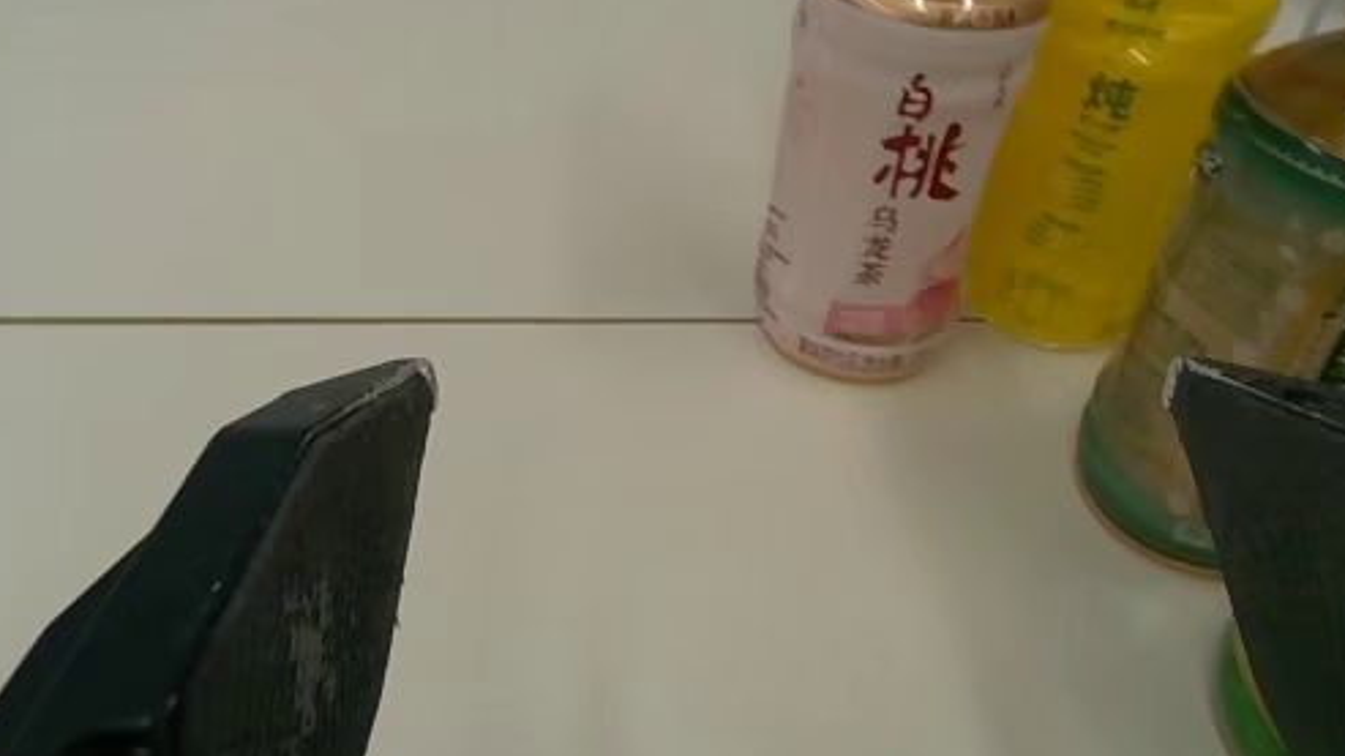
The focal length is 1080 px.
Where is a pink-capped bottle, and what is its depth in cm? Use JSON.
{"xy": [898, 110], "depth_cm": 25.7}
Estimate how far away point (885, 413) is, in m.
0.311
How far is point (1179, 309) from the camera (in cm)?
24.5
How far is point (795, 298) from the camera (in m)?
0.305
